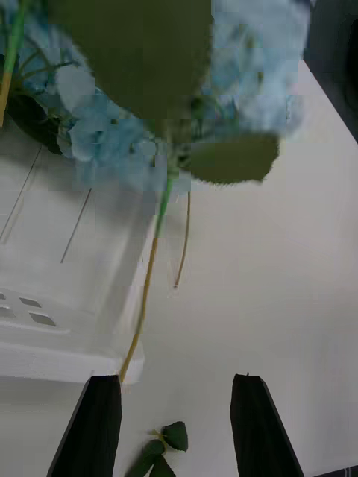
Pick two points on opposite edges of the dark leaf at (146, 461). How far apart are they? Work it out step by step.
Actual size: about 1.7 cm
Opposite edges: (139, 456), (151, 465)
Size in the image = sqrt((151 - 139)^2 + (465 - 456)^2) = 15 px
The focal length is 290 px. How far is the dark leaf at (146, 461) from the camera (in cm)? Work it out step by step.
Depth = focal length * actual size / size in the image = 290 * 1.7 / 15 = 32.9 cm
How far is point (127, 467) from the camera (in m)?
0.309
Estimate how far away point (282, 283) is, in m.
0.493
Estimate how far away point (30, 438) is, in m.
0.250
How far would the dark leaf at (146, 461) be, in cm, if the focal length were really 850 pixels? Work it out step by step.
Depth = focal length * actual size / size in the image = 850 * 1.7 / 15 = 96.3 cm
